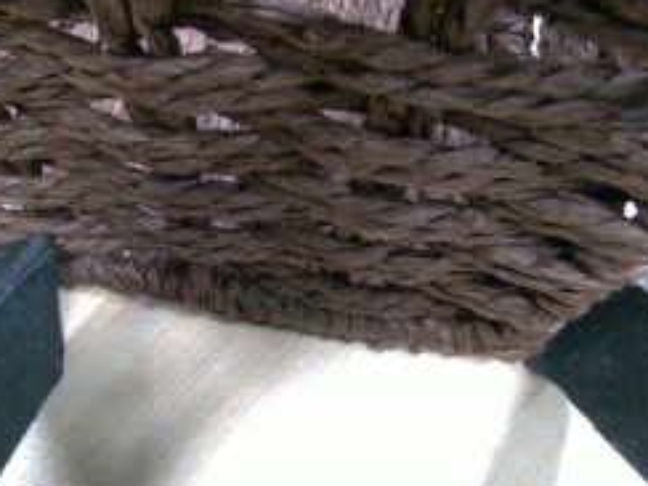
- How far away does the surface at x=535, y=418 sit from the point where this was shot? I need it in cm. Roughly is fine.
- 10 cm
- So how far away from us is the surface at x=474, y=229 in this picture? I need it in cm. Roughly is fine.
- 7 cm
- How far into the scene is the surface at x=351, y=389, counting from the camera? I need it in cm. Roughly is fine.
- 10 cm
